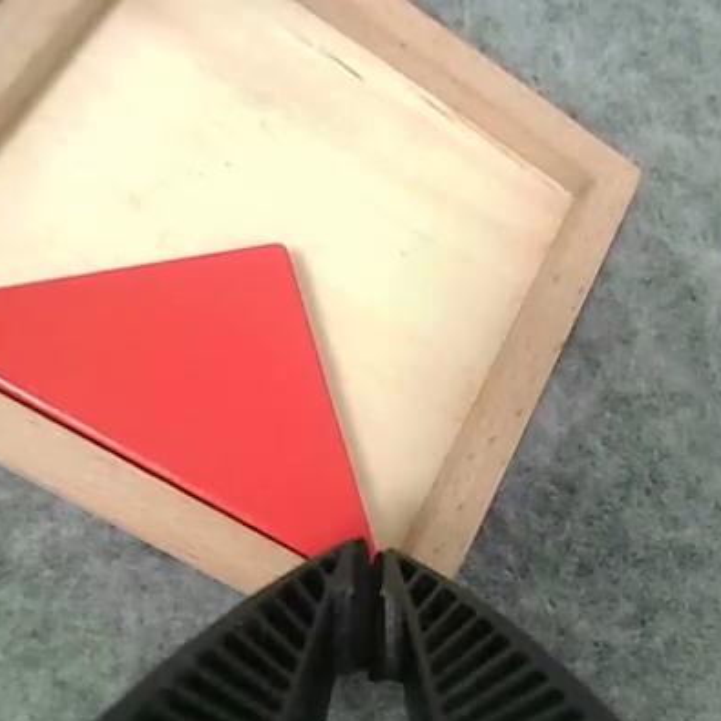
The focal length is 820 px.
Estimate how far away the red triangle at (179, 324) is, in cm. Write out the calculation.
Physical size ~ 4.1 cm
Endpoints: (110, 450), (219, 253)
Size in pixels = sqrt((219 - 110)**2 + (450 - 253)**2) = 225 px
Distance = focal length * physical size / size in pixels = 820 * 4.1 / 225 = 14.9 cm
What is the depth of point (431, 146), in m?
0.18
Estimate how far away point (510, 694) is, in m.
0.10
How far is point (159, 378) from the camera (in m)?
0.14
